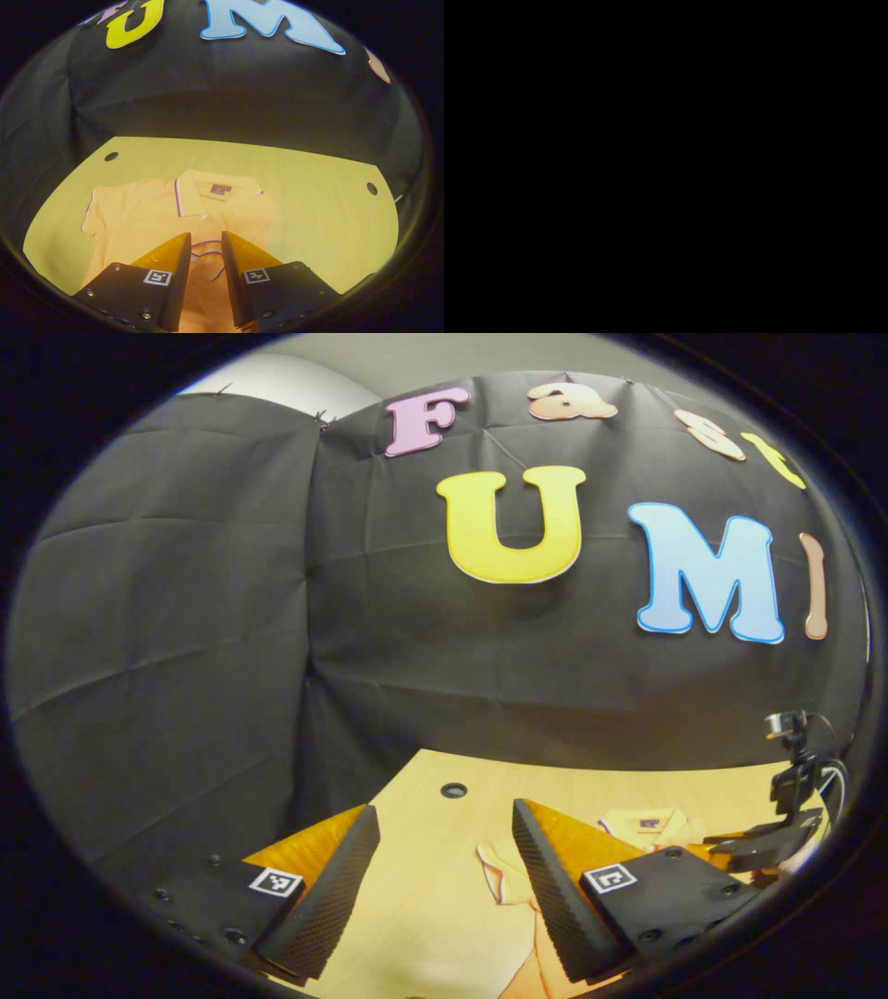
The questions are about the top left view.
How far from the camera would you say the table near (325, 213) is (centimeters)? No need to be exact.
24

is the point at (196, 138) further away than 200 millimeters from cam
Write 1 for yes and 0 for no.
1

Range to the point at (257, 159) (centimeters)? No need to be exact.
40

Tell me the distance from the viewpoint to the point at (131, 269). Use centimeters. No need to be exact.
6

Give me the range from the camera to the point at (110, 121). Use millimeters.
508

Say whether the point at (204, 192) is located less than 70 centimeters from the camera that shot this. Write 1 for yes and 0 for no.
1

